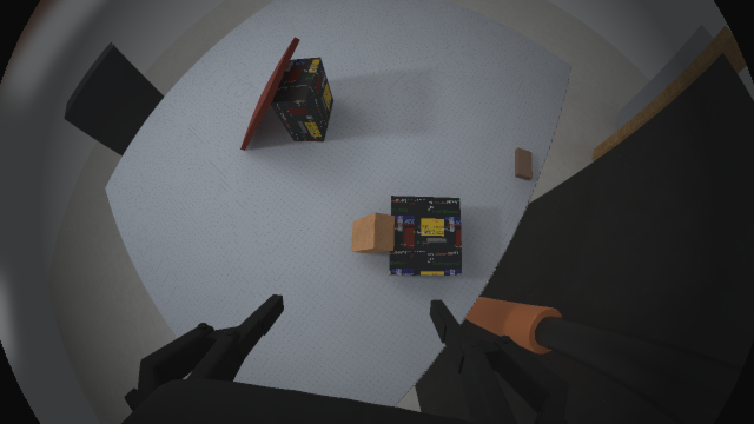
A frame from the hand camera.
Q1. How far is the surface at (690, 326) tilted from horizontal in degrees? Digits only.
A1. 90

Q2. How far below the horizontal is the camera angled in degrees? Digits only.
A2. 75

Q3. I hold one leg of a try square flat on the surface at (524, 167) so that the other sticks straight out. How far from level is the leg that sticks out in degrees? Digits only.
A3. 89

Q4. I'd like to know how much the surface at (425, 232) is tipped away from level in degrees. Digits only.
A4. 0

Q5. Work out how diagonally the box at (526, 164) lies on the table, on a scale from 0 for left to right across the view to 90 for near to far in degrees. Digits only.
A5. 77

